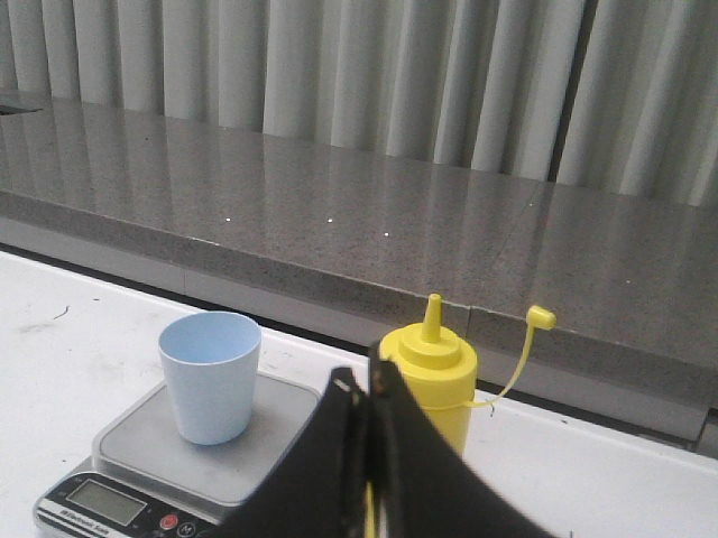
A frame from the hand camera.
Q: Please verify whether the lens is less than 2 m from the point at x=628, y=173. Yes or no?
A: Yes.
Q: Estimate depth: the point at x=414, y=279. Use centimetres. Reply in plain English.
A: The distance from the camera to the point at x=414, y=279 is 61.2 cm.
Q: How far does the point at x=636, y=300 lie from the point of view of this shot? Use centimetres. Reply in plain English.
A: Along the camera's viewing axis, the point at x=636, y=300 is 60.8 cm out.
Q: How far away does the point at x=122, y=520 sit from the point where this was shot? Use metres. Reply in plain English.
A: In this image, the depth of the point at x=122, y=520 is roughly 0.380 m.
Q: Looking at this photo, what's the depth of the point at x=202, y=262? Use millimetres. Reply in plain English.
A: The estimated depth of the point at x=202, y=262 from the camera is 681 mm.
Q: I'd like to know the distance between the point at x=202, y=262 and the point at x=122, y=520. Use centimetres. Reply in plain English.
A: The point at x=202, y=262 and the point at x=122, y=520 are 34.8 cm apart.
